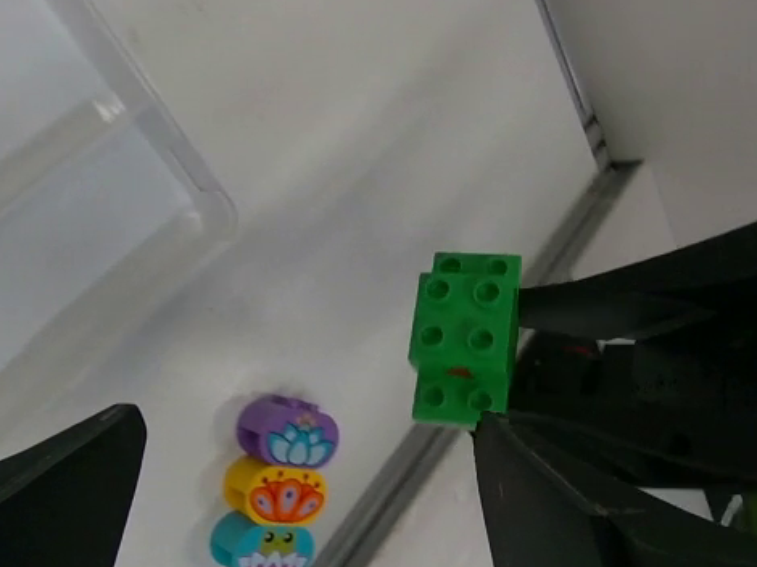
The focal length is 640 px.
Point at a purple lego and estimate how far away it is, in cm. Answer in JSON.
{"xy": [284, 430], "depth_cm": 40.4}
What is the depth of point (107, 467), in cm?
12.8
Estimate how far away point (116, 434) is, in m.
0.13
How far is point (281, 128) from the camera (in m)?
0.41
